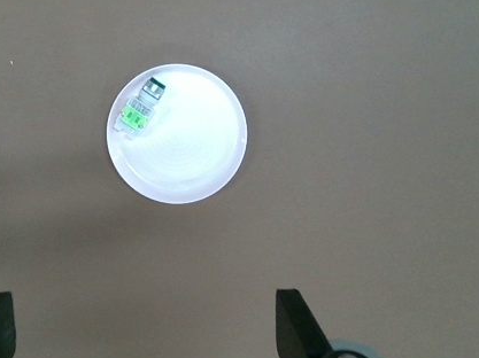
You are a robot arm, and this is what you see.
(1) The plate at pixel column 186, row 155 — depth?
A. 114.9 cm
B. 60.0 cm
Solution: B
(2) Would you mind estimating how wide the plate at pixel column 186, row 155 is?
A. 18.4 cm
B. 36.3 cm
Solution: A
